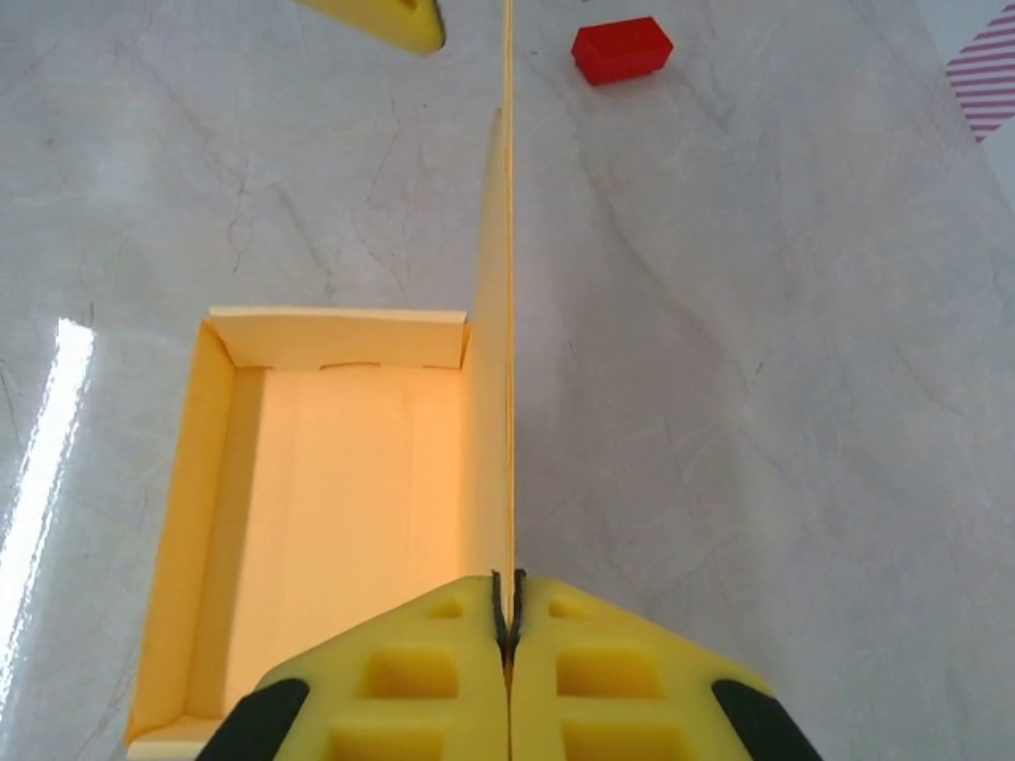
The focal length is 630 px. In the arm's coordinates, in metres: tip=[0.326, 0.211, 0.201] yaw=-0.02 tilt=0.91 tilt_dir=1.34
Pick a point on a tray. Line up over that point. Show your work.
Tray: at (341, 508)
Where the gripper would land: (391, 647)
Error right in the image ≈ -0.026 m
Error up in the image ≈ 0.054 m
Image right, in the arm's axes = (cos(yaw), sin(yaw)) = (cos(-0.02), sin(-0.02)) = (1.000, -0.020)
Image up, in the arm's axes = (-sin(yaw), cos(yaw)) = (0.020, 1.000)
Move = error right × image right + error up × image up = -0.026 × (1.000, -0.020) + 0.054 × (0.020, 1.000) = (-0.025, 0.055) m
Goal = tip + move = (0.326, 0.211) + (-0.025, 0.055) = (0.301, 0.266) m
Distance to move = √((-0.025)² + 0.055²) = 0.060 m
Lined up to begin with (within 0.02 m)? 0.060 ≥ 0.02, so no
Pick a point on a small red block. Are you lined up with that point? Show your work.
Small red block: at (622, 48)
Where the gripper would land: (391, 647)
Error right in the image ≈ 0.129 m
Error up in the image ≈ 0.371 m
Image right, in the arm's axes = (cos(yaw), sin(yaw)) = (cos(-0.02), sin(-0.02)) = (1.000, -0.020)
Image up, in the arm's axes = (-sin(yaw), cos(yaw)) = (0.020, 1.000)
Move = error right × image right + error up × image up = 0.129 × (1.000, -0.020) + 0.371 × (0.020, 1.000) = (0.136, 0.368) m
Goal = tip + move = (0.326, 0.211) + (0.136, 0.368) = (0.462, 0.579) m
Distance to move = √(0.136² + 0.368²) = 0.392 m
Lined up (within 0.02 m)? 0.392 ≥ 0.02, so no
